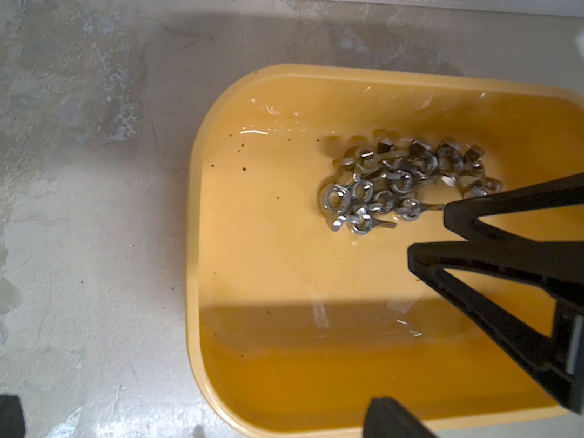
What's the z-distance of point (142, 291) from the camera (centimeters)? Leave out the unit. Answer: 20.8
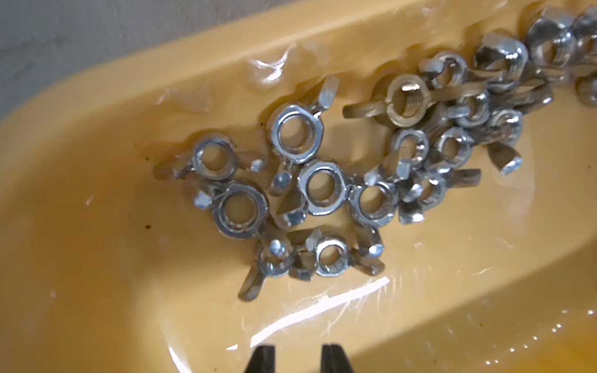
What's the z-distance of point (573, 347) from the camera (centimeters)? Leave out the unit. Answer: 15.7
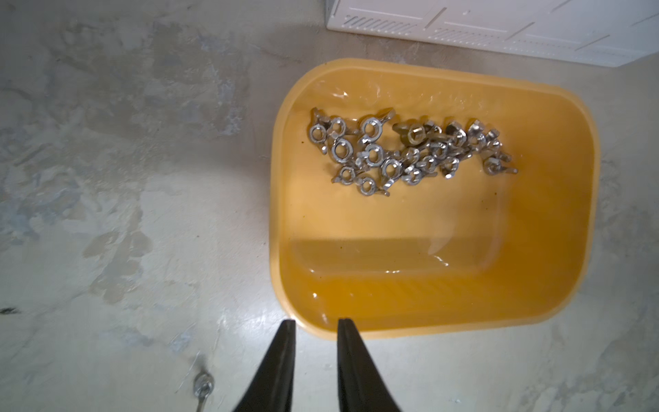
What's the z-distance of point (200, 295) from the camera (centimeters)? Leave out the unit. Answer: 19.5
